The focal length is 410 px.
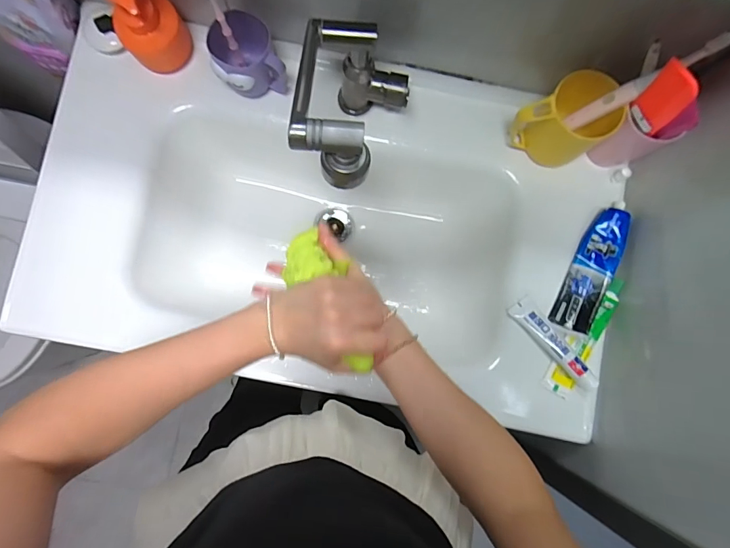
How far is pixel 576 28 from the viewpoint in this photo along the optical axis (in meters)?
0.522

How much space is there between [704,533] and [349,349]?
46.3 cm

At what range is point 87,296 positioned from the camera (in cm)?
60.4

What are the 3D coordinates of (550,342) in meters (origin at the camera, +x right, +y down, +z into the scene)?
(0.254, 0.097, 0.568)

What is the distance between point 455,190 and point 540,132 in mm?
139

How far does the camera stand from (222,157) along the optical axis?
2.111ft

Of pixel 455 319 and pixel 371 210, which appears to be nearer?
pixel 455 319

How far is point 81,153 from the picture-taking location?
58.1 cm

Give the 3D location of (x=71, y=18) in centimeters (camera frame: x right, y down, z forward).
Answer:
(-41.6, -35.9, 57.8)

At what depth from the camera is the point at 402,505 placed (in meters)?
0.378

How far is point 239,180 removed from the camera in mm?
670

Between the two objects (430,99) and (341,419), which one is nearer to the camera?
(341,419)

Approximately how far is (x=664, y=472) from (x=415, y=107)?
598 millimetres

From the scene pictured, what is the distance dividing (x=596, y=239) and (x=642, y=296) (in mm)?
98

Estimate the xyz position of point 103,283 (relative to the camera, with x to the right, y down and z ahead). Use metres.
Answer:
(-0.408, 0.017, 0.617)

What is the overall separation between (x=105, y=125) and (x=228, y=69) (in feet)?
0.690

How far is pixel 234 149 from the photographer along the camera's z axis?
0.648 meters

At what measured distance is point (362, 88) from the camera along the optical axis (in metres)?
0.550

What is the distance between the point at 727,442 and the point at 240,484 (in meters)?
0.499

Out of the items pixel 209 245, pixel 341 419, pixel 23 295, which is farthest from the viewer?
pixel 209 245

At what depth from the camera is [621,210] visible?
586mm

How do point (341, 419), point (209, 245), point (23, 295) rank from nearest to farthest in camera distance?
point (341, 419)
point (23, 295)
point (209, 245)

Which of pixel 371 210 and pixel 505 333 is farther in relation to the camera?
pixel 371 210
